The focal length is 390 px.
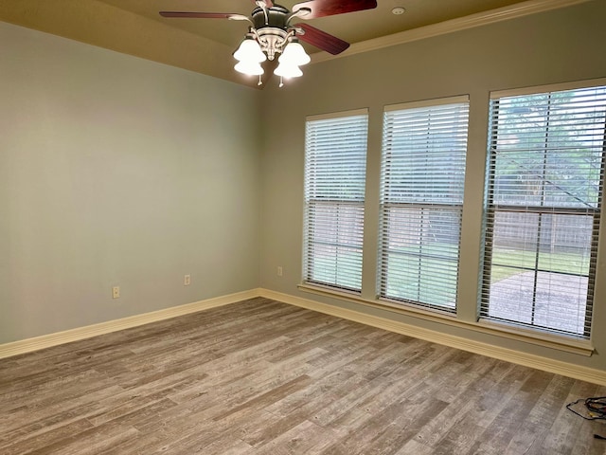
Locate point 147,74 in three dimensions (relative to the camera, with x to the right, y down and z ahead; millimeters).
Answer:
(-1601, -1572, 4055)

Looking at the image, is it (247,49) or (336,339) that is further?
(336,339)

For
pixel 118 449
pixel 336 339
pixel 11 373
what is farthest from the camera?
pixel 336 339

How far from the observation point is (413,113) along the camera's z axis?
3.95 meters

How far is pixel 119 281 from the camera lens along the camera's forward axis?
399 cm

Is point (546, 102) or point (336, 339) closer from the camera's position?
point (546, 102)

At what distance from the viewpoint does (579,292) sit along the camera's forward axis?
3.15 m

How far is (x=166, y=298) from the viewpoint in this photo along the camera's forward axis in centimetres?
441

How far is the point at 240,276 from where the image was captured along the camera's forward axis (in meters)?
5.19

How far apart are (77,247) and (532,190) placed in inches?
160

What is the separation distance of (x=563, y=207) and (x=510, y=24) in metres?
1.60

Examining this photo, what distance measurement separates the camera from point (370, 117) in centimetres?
422

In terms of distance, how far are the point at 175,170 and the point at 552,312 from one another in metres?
3.91

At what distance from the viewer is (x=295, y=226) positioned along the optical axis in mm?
5027

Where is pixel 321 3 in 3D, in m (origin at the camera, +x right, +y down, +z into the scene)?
(0.10, -1.16, 2.05)

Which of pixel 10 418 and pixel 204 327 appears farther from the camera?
pixel 204 327

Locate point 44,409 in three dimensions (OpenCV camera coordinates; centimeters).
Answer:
(-163, 115, 250)

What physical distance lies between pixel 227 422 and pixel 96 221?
2.40 m

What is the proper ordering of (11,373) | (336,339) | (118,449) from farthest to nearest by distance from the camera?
(336,339) → (11,373) → (118,449)

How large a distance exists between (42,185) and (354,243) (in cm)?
311

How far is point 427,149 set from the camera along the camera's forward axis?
3.86m

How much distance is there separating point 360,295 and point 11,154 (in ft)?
11.7

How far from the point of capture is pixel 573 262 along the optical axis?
10.3 ft
